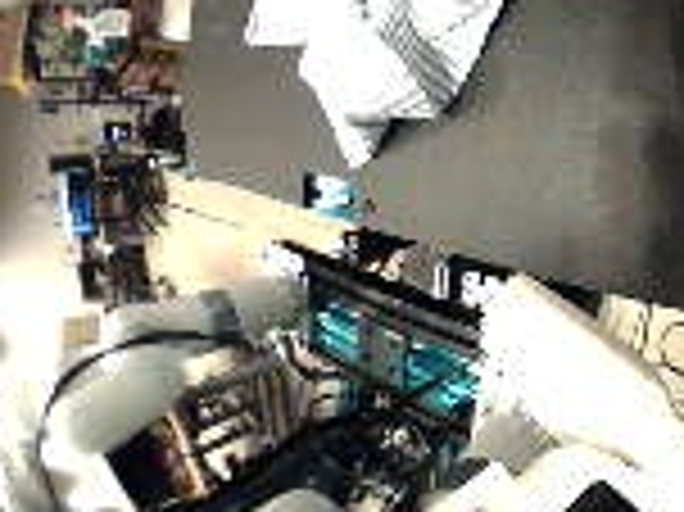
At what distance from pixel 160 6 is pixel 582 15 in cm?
163.5

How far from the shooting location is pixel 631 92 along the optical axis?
154 millimetres

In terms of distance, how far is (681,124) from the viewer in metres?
0.135

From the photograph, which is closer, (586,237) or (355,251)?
(586,237)

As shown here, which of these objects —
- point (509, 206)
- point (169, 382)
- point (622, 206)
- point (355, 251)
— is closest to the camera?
point (622, 206)

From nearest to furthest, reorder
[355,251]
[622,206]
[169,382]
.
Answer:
[622,206]
[169,382]
[355,251]

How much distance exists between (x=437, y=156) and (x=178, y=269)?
4037 millimetres

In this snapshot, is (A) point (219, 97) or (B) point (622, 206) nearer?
(B) point (622, 206)

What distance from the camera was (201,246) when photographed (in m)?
3.114

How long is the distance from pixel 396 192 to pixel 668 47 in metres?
0.262

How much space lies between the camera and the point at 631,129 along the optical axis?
0.162 meters

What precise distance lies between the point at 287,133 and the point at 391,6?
25.7cm

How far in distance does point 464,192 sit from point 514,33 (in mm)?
139

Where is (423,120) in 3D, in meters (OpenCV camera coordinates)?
(0.072, -0.123, 0.286)

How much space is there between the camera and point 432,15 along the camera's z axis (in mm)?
229

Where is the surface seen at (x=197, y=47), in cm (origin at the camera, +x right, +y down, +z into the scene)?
(-36.0, -46.1, 68.5)

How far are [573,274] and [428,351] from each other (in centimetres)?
27.5

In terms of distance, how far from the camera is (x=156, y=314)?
0.479m

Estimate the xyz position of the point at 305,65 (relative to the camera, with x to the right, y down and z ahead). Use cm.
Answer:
(-5.0, -21.8, 36.2)

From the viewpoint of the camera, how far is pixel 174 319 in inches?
19.30

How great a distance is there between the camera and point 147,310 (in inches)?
18.97

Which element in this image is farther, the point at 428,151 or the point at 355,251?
the point at 355,251

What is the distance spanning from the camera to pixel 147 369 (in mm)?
403
